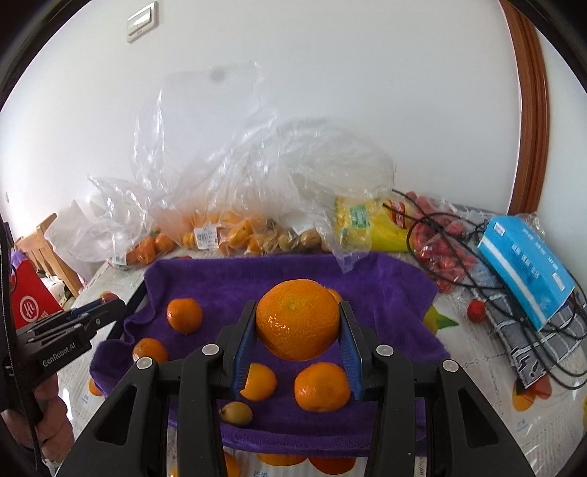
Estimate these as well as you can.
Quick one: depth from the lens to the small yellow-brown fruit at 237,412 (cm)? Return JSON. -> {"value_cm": 14.0}
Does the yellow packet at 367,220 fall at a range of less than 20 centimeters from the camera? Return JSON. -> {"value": false}
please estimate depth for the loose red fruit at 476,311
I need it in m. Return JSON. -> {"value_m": 0.190}
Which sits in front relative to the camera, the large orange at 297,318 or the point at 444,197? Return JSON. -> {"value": "large orange at 297,318"}
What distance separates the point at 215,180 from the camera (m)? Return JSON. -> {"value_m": 0.267}
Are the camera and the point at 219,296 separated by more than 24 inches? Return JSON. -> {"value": false}
